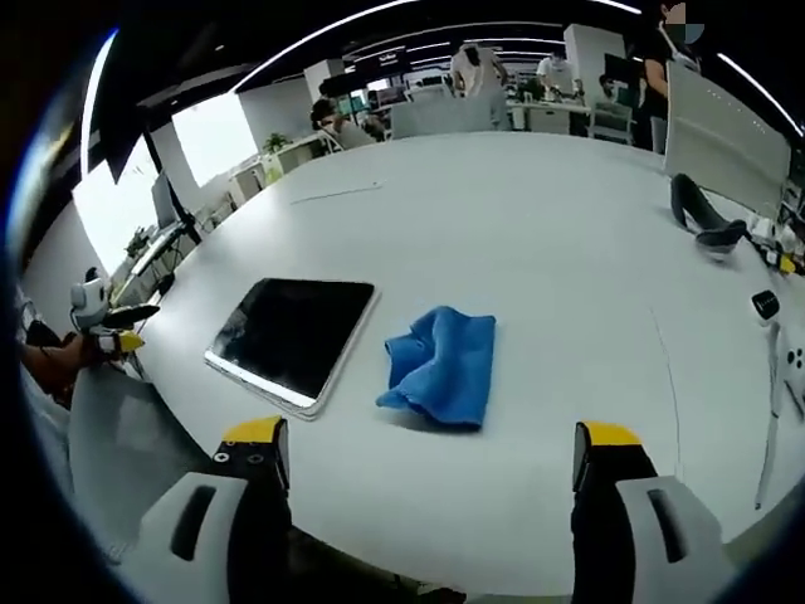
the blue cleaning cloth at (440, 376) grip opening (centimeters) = 8
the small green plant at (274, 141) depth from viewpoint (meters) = 3.48
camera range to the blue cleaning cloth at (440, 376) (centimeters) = 18
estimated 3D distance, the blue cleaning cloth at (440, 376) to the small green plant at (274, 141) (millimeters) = 5090
